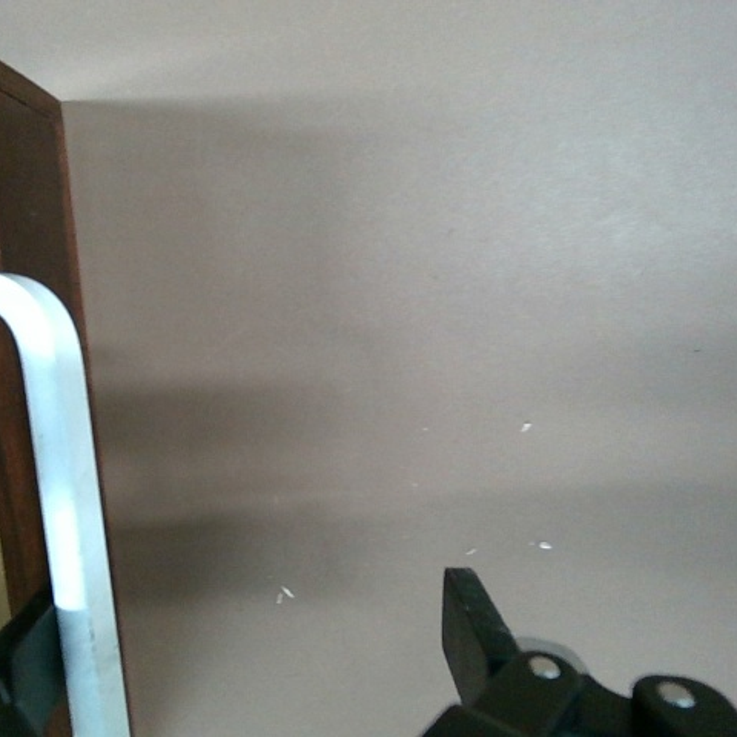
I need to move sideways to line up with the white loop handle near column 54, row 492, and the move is 0.04 m to the left.
